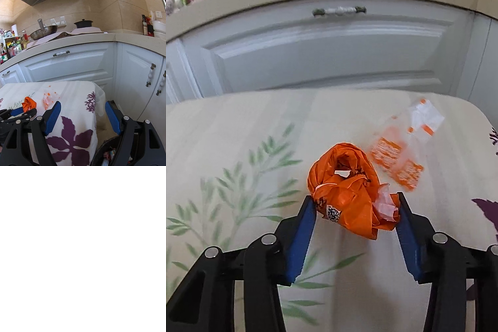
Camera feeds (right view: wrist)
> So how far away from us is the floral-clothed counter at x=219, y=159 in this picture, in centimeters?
Approximately 17.2 cm.
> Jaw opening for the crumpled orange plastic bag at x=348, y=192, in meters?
0.051 m or so.
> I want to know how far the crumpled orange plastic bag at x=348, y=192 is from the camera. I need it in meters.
That's 0.101 m.
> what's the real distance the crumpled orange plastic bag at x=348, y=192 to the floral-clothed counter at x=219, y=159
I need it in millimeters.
roughly 151 mm
